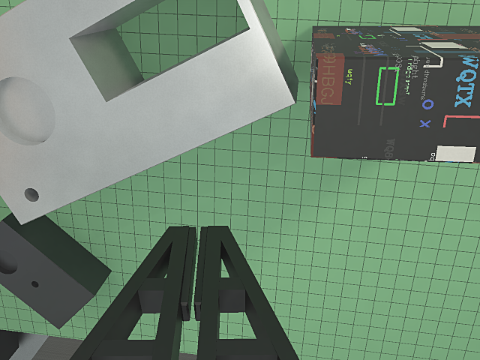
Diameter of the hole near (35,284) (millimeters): 6
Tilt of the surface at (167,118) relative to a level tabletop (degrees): 0
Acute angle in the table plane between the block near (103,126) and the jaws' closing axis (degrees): 26
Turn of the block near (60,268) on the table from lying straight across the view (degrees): 44
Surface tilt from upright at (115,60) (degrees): 0
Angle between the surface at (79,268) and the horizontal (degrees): 90
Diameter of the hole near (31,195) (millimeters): 9
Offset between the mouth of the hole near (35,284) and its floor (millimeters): 4
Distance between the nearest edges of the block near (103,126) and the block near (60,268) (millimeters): 37
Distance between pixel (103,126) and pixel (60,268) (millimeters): 138
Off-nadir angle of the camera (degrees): 24
